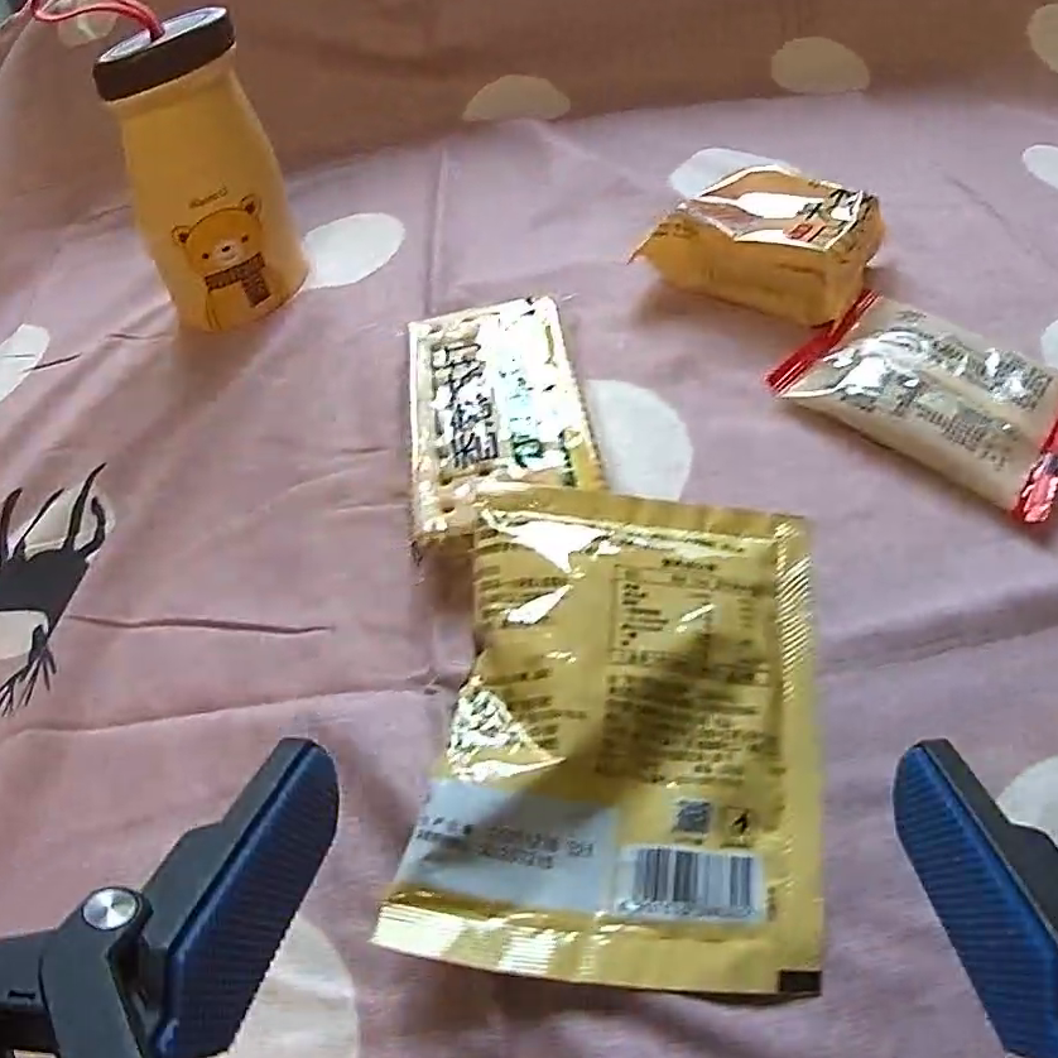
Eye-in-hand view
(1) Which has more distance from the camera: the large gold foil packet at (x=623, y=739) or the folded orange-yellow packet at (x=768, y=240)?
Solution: The folded orange-yellow packet
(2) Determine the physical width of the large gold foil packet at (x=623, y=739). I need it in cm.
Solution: About 8.5 centimeters
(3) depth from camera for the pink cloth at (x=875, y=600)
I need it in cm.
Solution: About 19.4 centimeters
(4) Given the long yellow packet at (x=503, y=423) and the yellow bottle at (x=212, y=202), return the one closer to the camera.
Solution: The long yellow packet
